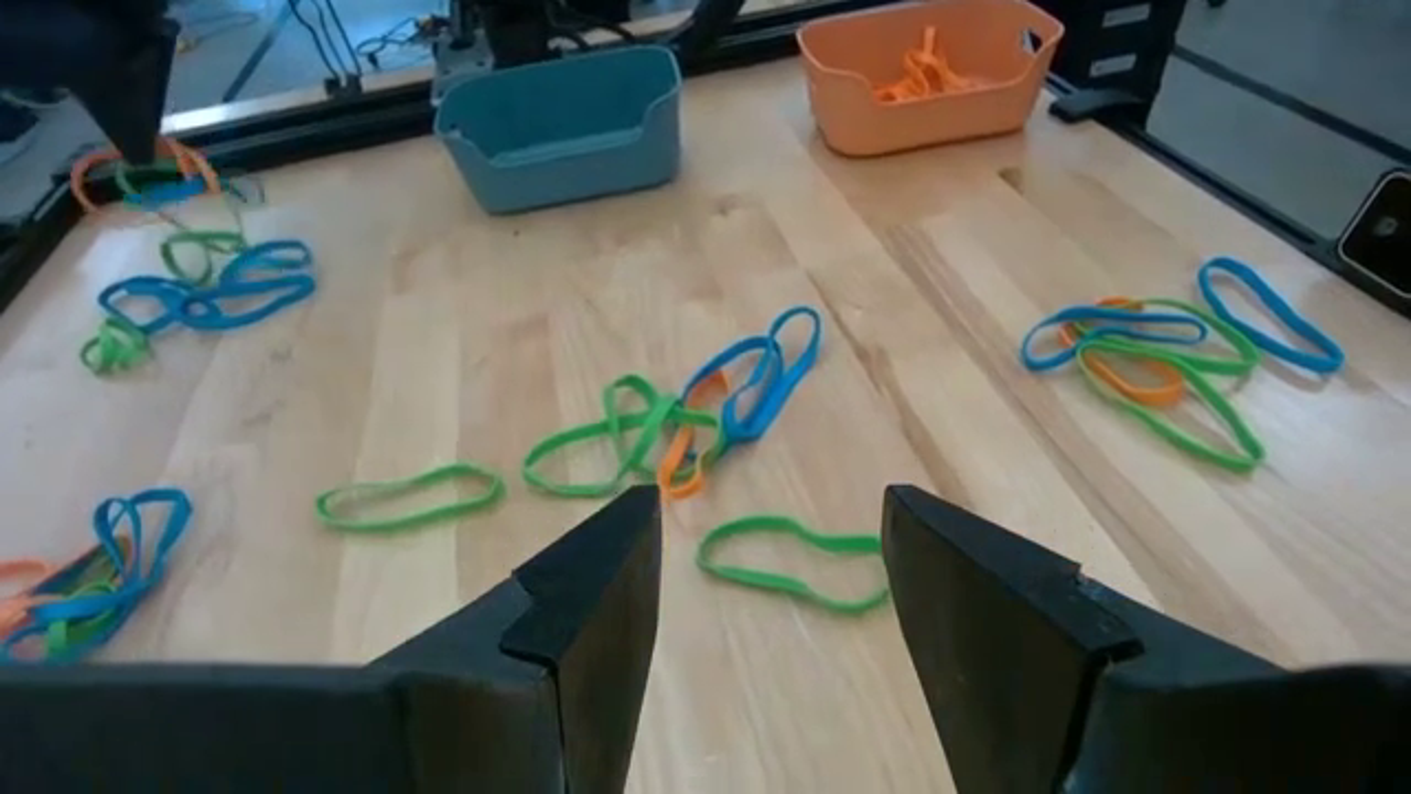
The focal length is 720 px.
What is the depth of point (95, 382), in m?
0.389
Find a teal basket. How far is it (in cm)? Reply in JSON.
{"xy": [556, 129], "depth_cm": 51.6}
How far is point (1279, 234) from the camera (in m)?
0.361
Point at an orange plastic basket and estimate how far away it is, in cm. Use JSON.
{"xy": [997, 36], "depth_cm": 48.7}
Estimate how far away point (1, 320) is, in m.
0.446
